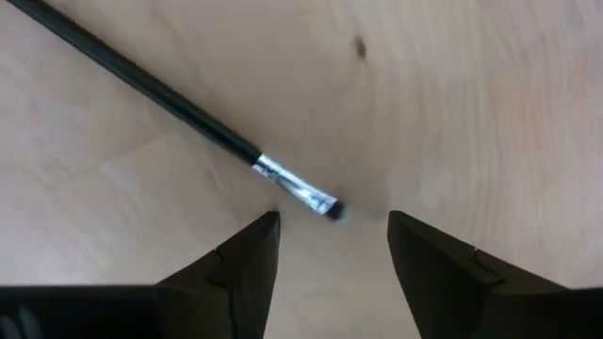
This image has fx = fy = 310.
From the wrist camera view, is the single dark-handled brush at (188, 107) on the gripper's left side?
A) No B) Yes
B
